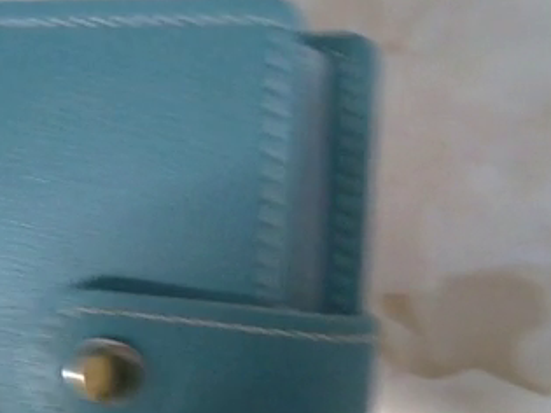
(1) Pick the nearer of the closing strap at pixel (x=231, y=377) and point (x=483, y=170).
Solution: The closing strap at pixel (x=231, y=377).
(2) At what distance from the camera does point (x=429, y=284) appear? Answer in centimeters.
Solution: 17 cm.
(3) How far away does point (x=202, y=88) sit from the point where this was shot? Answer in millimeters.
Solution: 96 mm.
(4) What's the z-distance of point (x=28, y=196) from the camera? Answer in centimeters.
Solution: 10 cm.
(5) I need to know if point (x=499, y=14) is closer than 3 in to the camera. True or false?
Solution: False.
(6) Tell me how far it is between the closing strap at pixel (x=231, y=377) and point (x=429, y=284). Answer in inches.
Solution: 4 in.
